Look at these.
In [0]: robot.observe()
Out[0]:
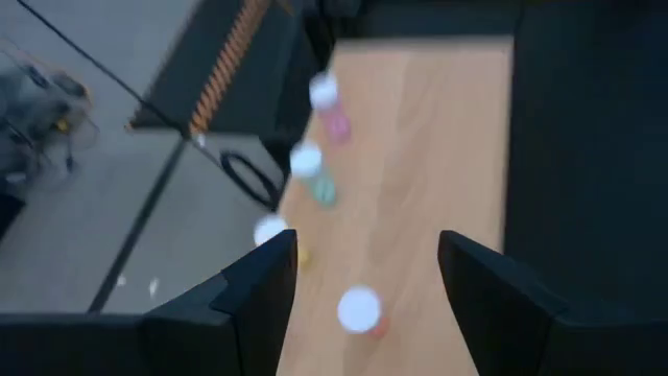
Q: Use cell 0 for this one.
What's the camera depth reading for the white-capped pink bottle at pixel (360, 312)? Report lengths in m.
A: Roughly 0.2 m.
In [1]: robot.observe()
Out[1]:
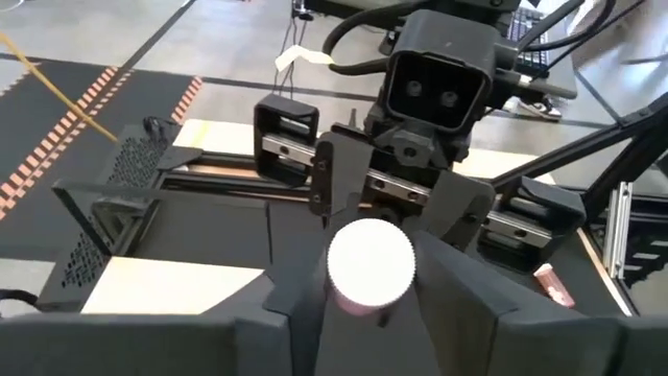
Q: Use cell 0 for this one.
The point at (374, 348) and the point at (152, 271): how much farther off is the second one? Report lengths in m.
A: Roughly 1.1 m.
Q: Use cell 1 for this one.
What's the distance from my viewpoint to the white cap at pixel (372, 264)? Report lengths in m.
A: Roughly 0.1 m.
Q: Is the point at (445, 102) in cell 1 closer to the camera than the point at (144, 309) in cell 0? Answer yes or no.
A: Yes.
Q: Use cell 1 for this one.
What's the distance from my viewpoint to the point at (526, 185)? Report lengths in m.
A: Roughly 0.2 m.
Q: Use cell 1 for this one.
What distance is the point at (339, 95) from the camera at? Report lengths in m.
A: Roughly 2.4 m.
